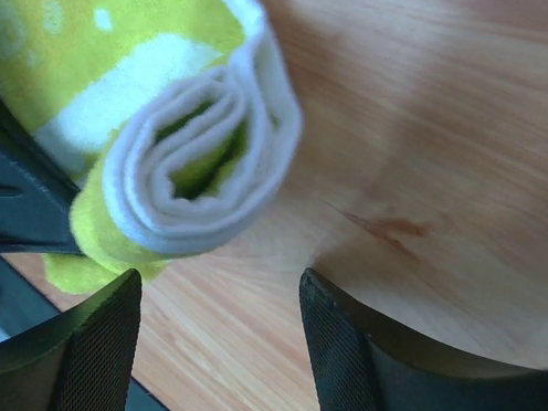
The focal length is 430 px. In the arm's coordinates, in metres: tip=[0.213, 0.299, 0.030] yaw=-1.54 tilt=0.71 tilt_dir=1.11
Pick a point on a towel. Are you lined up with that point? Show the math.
Towel: pixel (143, 70)
Going straight down, the gripper lands at: (253, 258)
Offset right in the image ≈ -0.035 m
Offset up in the image ≈ 0.066 m
Image right, in the arm's axes = (cos(yaw), sin(yaw)) = (cos(-1.54), sin(-1.54)) = (0.031, -1.000)
Image up, in the arm's axes = (-sin(yaw), cos(yaw)) = (1.000, 0.031)
Move = offset right × image right + offset up × image up = -0.035 × (0.031, -1.000) + 0.066 × (1.000, 0.031) = (0.065, 0.037) m
New position = tip + move = (0.213, 0.299) + (0.065, 0.037) = (0.278, 0.336) m
Length of the move = √(0.065² + 0.037²) = 0.075 m
Lined up (within 0.02 m)? 0.075 ≥ 0.02, so no
